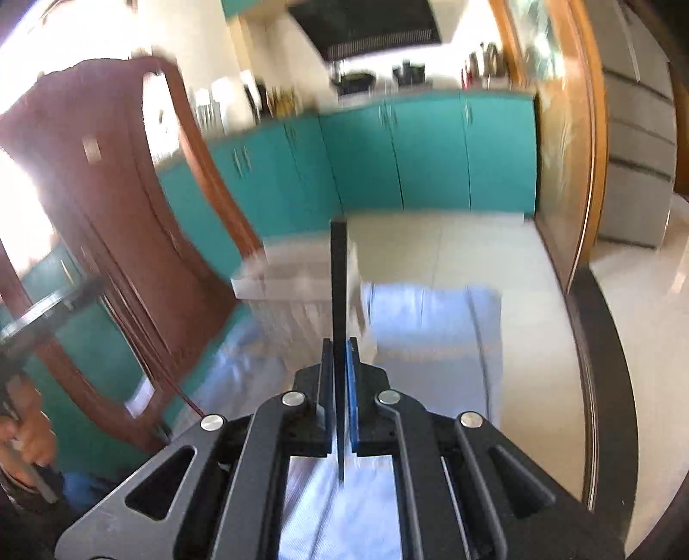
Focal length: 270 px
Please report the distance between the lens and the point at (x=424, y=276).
It's roughly 1.154 metres from the lens.

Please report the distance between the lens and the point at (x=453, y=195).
It's roughly 1.430 metres from the lens.

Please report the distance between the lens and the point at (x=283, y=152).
It's roughly 1.176 metres from the lens.

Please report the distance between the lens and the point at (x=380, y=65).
It's roughly 1.437 metres from the lens.

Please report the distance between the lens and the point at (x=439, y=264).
It's roughly 1.192 metres from the lens.

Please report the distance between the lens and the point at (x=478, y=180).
It's roughly 1.305 metres from the lens.

